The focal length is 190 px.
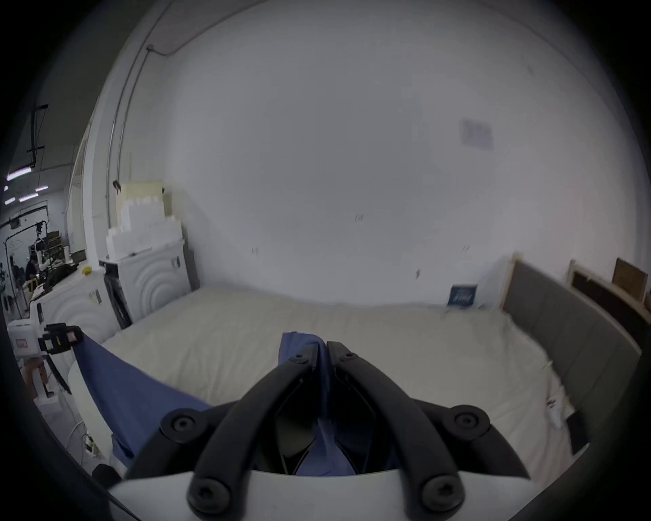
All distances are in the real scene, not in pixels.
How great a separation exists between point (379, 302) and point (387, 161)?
30.50 inches

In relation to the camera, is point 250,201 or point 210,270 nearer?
point 250,201

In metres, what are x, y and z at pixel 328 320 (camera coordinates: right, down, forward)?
(0.013, 0.286, 0.899)

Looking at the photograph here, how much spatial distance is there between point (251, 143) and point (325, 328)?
114.1 centimetres

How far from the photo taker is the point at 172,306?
35.70 inches

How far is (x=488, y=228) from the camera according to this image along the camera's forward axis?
82.1 centimetres

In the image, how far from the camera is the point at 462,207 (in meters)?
0.836

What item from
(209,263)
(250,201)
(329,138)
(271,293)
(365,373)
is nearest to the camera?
(365,373)

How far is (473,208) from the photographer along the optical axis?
0.820m

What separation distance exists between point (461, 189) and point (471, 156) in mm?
207

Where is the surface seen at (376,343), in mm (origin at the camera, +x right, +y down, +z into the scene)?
(206, 330, 717)

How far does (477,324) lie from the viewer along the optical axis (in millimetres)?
715

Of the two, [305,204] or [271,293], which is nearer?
[305,204]

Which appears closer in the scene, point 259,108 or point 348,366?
point 348,366

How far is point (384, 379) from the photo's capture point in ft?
0.219

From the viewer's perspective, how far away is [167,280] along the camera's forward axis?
3.426ft

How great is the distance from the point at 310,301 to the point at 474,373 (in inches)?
36.53

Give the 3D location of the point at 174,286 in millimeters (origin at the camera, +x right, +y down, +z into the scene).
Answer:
(-1089, 186, 1110)

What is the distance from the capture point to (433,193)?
2.821 ft

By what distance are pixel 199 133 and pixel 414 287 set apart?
1.852 m

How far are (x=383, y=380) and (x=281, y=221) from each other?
1.099m

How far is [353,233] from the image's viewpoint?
1.014 m

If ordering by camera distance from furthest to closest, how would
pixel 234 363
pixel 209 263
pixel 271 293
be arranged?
pixel 209 263 → pixel 271 293 → pixel 234 363
